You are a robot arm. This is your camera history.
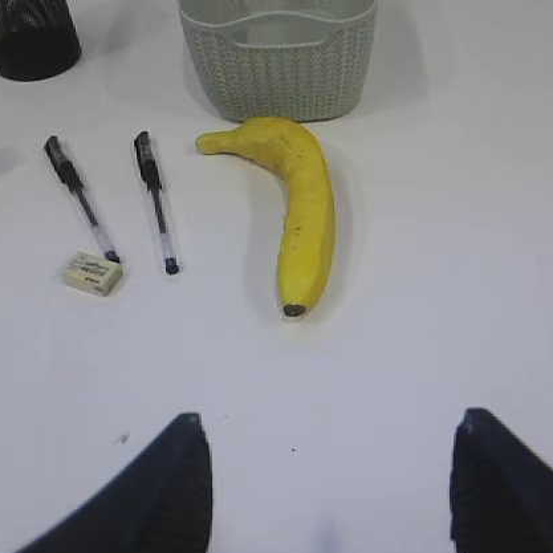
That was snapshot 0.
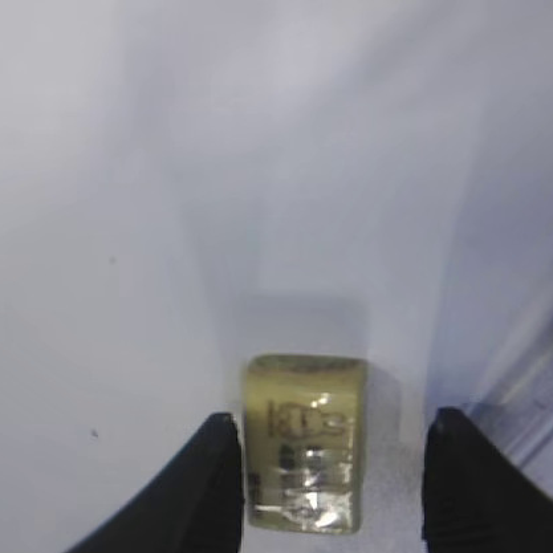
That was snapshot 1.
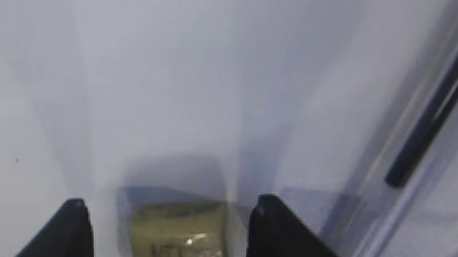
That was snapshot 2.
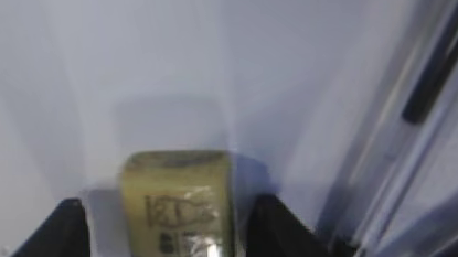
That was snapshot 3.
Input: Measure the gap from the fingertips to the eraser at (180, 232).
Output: around 1.0 centimetres
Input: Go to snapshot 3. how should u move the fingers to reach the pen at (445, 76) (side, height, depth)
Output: right 5.2 centimetres / up 3.5 centimetres / back 0.8 centimetres
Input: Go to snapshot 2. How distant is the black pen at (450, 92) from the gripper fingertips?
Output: around 6.5 centimetres
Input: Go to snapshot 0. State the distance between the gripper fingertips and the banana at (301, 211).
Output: around 31.4 centimetres
